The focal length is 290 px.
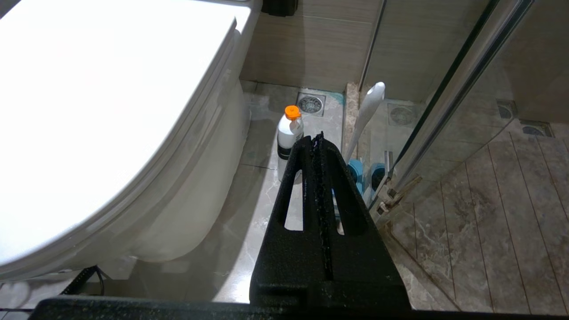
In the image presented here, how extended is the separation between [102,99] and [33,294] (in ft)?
1.920

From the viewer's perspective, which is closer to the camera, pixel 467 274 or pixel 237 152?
pixel 467 274

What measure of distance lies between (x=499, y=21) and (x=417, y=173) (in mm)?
205

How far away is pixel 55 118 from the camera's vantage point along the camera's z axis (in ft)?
1.243

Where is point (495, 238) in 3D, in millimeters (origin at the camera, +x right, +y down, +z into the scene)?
(549, 206, 739)

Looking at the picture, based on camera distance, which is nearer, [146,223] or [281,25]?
[146,223]

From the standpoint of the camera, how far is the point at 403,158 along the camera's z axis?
0.401 metres

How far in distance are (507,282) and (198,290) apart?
0.743 m

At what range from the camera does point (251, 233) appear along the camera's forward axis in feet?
2.452

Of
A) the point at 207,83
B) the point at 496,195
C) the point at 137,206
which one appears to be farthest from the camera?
the point at 496,195

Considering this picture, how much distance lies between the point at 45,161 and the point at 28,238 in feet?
0.314

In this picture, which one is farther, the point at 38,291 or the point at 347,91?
the point at 347,91

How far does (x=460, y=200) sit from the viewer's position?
78.8cm

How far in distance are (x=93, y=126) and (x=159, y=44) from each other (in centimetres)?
17.7

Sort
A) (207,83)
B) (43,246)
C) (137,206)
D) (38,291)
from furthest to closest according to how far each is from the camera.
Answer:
(38,291)
(207,83)
(137,206)
(43,246)

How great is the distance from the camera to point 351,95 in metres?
0.951

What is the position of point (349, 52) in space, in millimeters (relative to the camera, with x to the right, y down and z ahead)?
(197, -331, 882)

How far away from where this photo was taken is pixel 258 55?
0.948 metres

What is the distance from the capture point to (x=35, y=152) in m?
0.351

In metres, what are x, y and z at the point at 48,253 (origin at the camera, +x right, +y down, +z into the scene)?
(-0.255, 0.102, 0.304)

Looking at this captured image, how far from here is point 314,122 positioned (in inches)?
37.37

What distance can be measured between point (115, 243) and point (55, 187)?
0.099 m

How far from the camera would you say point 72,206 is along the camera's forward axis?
1.041 feet
